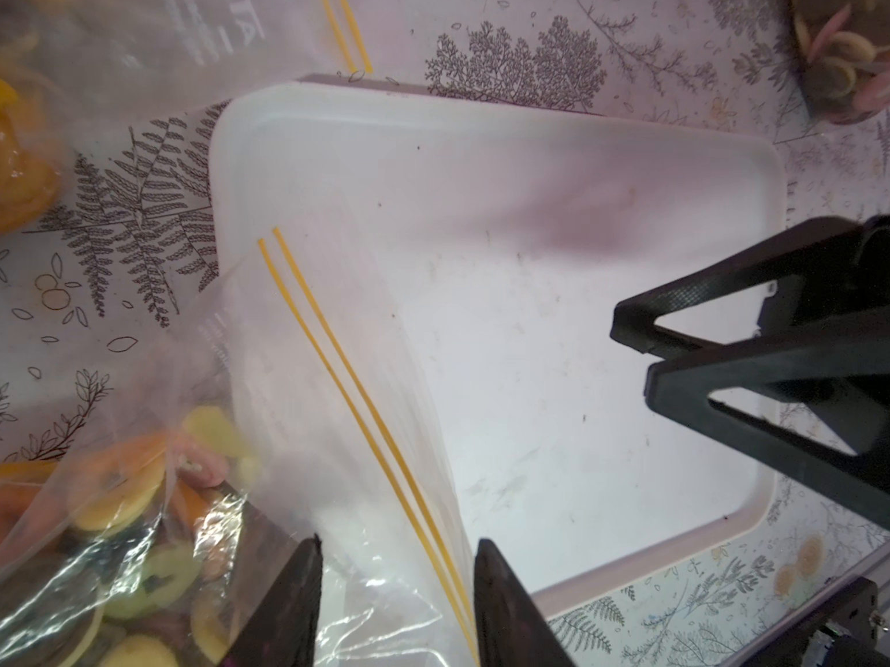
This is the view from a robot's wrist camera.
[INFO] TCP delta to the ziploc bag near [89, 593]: Left by 3.7 inches, down by 1.1 inches, forward by 0.3 inches.
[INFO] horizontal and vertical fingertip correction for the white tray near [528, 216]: Right by 2.8 inches, up by 1.8 inches.
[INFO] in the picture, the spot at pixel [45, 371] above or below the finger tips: Above.
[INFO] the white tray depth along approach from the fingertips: 6.2 inches.
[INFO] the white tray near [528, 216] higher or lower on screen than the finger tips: Higher.
